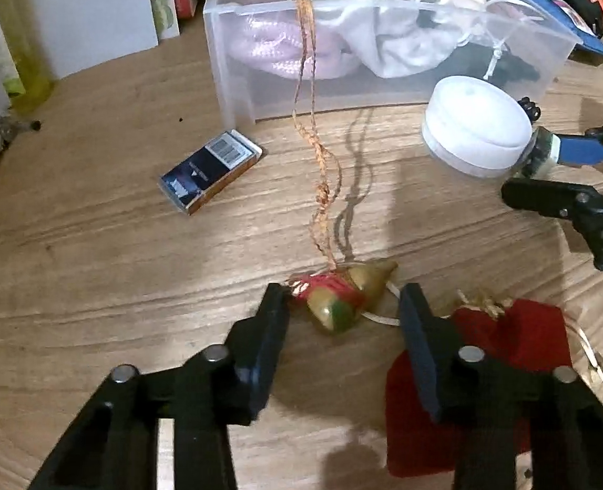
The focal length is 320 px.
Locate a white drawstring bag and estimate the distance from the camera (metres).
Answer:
(392, 12), 0.122 metres

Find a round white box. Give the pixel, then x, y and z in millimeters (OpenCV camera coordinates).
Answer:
[473, 128], at (86, -58, 139)

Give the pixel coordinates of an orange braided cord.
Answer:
(316,144)

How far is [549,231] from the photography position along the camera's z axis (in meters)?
0.14

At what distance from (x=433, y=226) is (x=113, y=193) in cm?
17.2

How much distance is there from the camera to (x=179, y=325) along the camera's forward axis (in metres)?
0.13

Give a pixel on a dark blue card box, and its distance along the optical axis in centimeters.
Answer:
(211, 178), 15.2 centimeters

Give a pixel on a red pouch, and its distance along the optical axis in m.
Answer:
(531, 333), 0.086 m

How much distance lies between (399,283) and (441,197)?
55 mm

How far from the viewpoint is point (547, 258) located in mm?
136

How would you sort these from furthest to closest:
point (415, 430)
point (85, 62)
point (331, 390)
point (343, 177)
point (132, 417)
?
point (85, 62) → point (343, 177) → point (331, 390) → point (415, 430) → point (132, 417)

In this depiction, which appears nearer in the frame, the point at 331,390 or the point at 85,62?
the point at 331,390

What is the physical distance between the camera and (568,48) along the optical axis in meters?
0.14

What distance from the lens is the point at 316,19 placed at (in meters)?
0.12

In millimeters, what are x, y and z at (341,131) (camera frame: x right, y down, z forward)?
(22, -65, 176)

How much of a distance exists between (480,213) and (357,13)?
11.9cm

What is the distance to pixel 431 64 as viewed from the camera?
0.16m

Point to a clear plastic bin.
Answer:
(239,44)

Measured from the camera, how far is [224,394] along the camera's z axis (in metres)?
0.07

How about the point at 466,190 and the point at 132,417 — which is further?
the point at 466,190

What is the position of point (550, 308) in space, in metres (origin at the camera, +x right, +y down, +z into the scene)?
(0.091, 0.027, 0.093)

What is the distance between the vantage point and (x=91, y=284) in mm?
135

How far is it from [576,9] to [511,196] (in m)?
0.35
